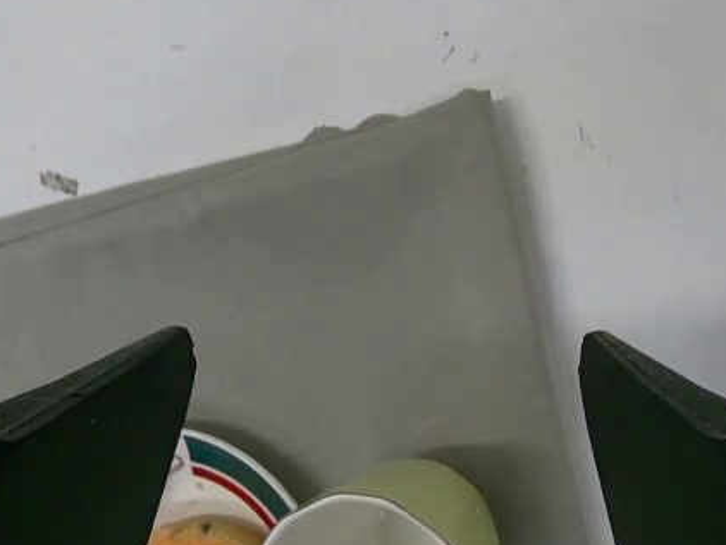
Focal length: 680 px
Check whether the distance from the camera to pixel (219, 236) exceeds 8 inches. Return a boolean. true
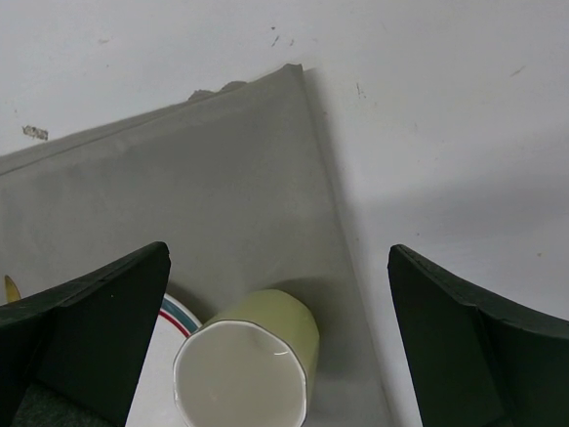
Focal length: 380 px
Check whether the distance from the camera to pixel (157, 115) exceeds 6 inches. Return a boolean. true
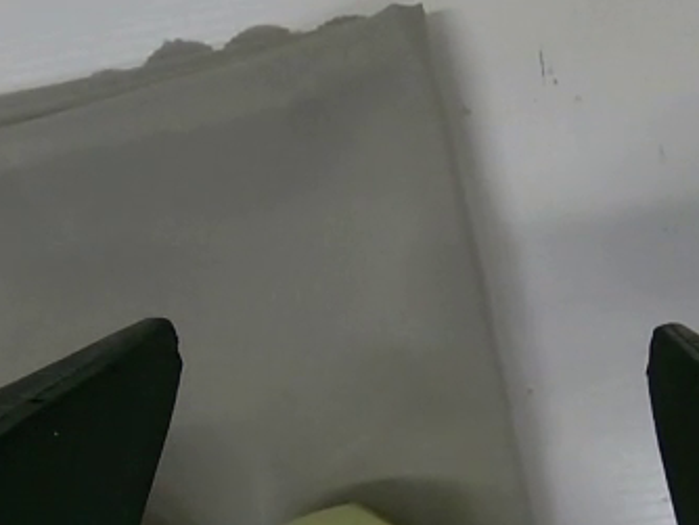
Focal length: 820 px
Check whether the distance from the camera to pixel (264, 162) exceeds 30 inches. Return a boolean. false
